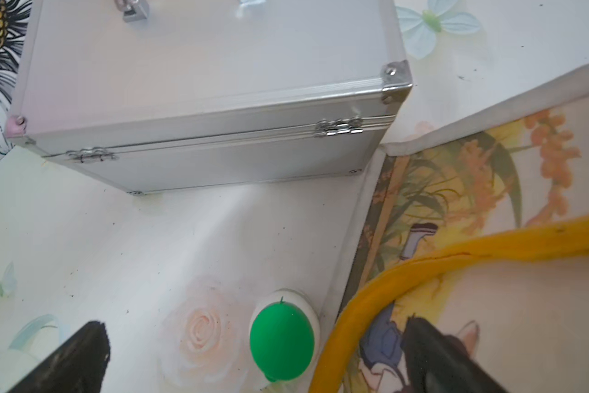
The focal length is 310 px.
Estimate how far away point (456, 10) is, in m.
0.35
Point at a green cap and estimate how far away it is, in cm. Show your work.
Position in the image: (282, 348)
Edge pixels: (253, 356), (311, 327)
Span in the image = √((311 − 253)² + (356 − 327)²) = 65 px
True span ≈ 4.0 cm
Depth = focal length × true span / span in the image = 310 × 4.0 / 65 = 19.1 cm
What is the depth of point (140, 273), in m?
0.32
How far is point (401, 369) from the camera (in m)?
0.16
